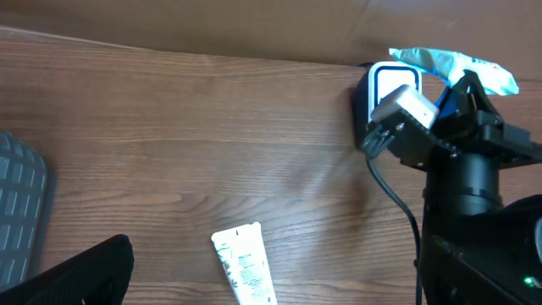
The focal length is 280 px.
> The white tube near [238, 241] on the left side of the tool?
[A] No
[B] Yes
B
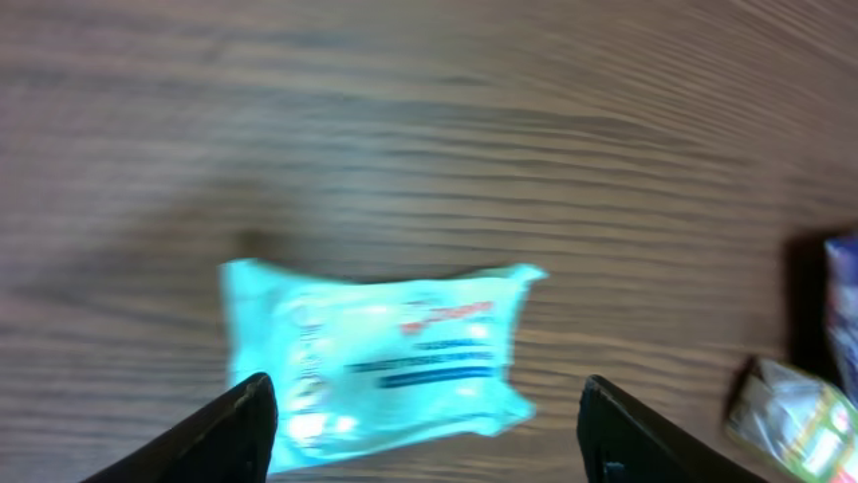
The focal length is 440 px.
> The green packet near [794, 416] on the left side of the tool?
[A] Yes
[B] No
B
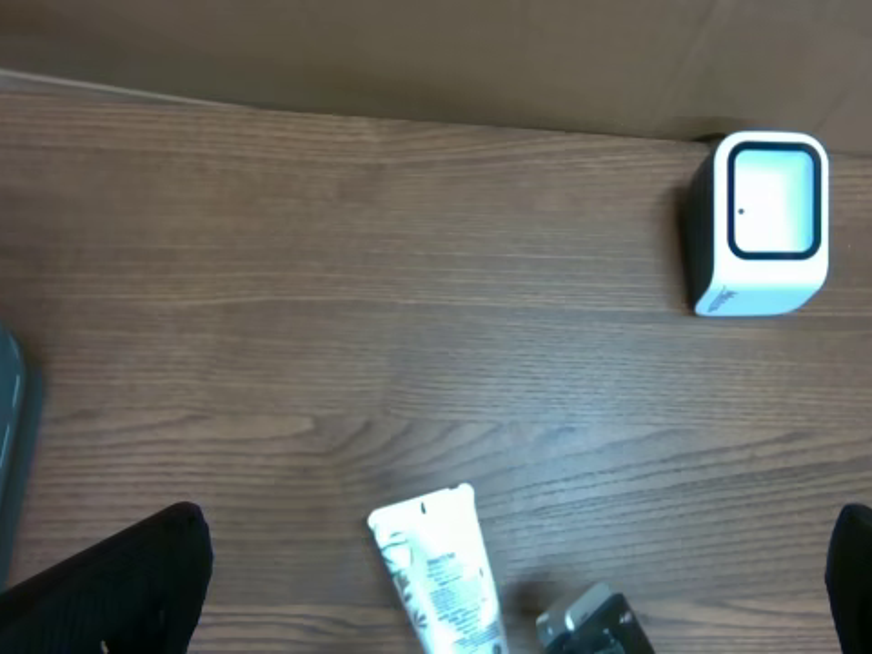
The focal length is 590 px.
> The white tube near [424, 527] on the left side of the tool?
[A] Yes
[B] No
A
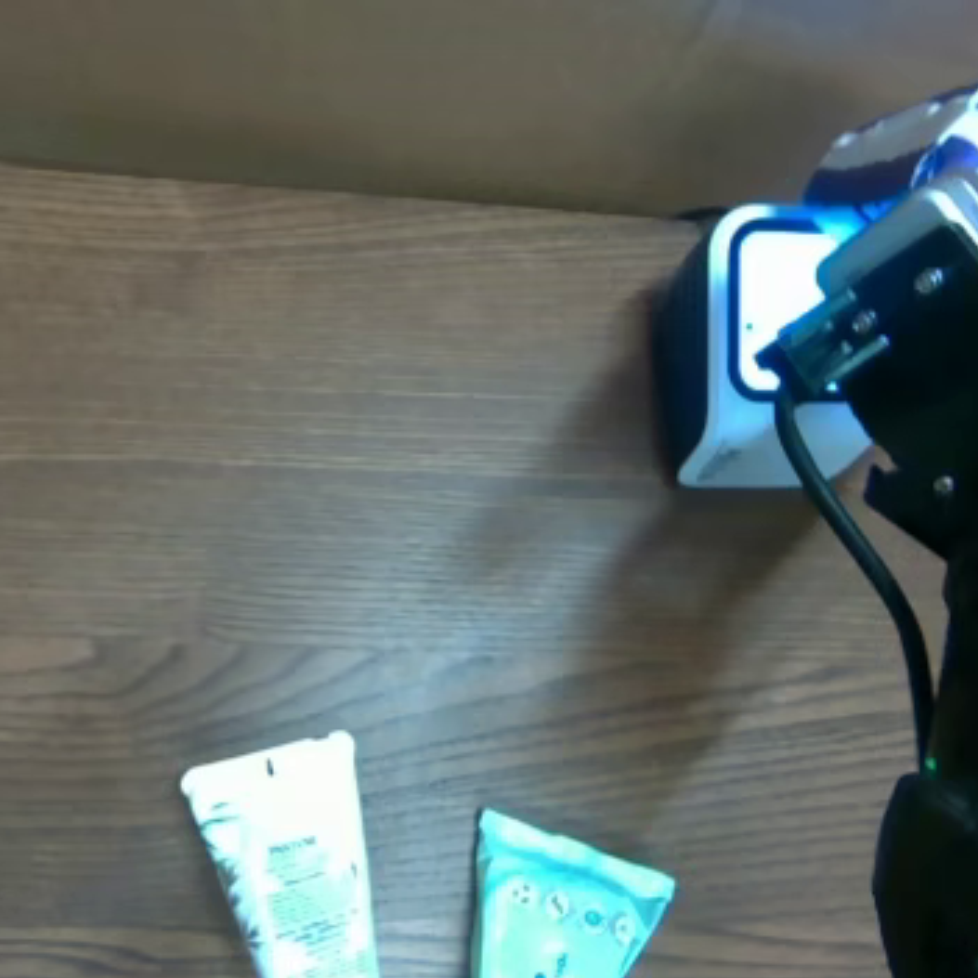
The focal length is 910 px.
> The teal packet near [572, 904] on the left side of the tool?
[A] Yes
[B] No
B
